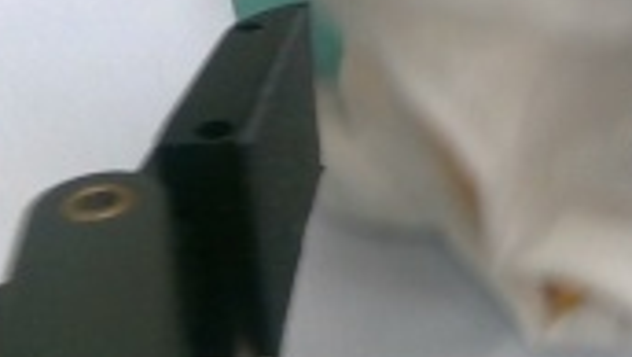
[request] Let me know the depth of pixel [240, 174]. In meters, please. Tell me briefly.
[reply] The distance from the camera to pixel [240, 174] is 0.080 m.
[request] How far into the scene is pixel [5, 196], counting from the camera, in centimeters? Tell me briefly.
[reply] Measured from the camera, pixel [5, 196] is 23.3 cm away.
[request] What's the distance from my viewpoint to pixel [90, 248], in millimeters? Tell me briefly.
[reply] The estimated depth of pixel [90, 248] from the camera is 73 mm.
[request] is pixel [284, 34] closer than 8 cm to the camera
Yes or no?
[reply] no
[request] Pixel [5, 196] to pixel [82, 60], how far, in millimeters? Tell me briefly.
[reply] Measured point to point, pixel [5, 196] and pixel [82, 60] are 50 mm apart.
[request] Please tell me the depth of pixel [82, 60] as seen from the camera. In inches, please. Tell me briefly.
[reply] Pixel [82, 60] appears at a camera distance of 10.2 in.
